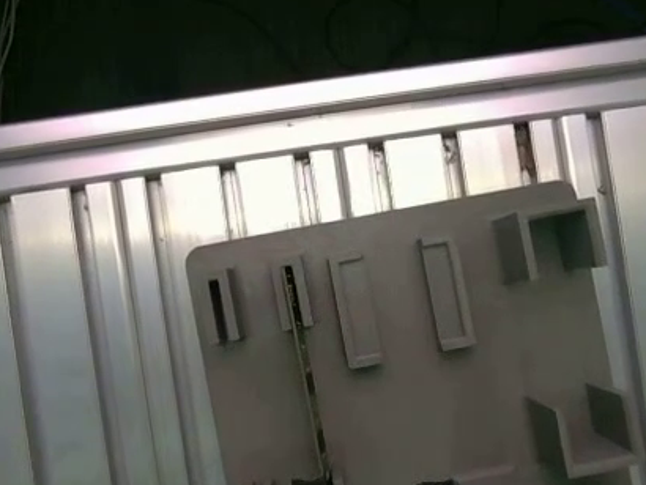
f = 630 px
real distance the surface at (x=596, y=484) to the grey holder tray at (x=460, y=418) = 8.0 cm
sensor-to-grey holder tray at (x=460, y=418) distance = 31.8 cm
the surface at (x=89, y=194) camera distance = 33.3 cm
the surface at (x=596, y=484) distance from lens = 31.6 cm
